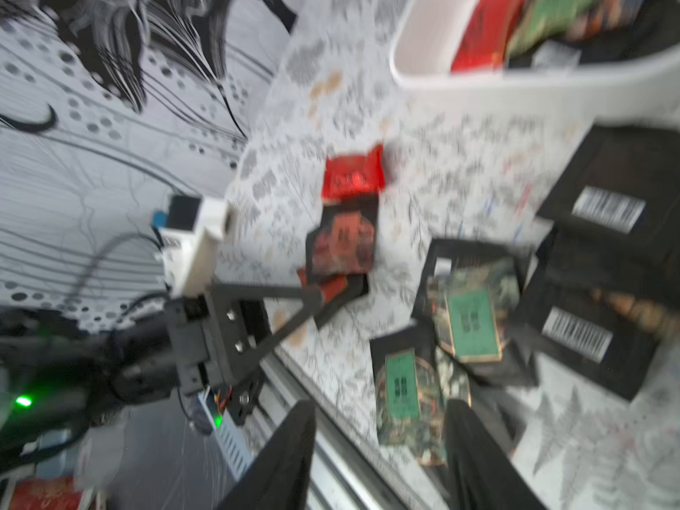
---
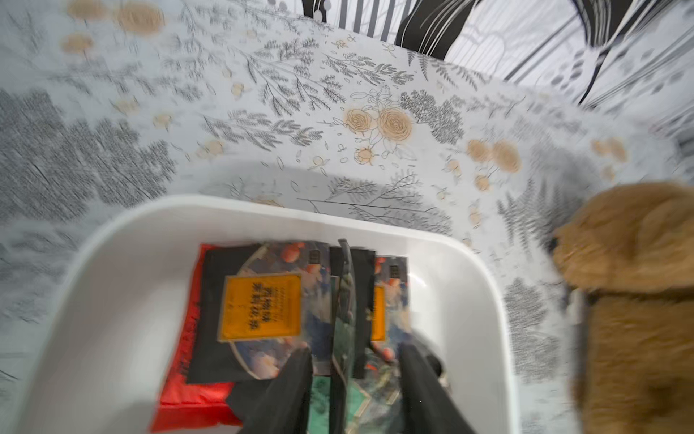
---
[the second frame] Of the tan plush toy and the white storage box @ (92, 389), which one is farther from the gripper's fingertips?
the tan plush toy
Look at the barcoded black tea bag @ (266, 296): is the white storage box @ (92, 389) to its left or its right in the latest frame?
left
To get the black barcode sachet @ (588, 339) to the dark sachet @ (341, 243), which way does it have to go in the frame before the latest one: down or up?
up
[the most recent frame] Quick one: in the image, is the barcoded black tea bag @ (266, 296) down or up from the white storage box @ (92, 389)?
up
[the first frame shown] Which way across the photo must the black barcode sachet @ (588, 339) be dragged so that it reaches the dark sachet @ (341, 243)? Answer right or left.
left
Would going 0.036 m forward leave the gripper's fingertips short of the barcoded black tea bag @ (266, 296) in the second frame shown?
yes
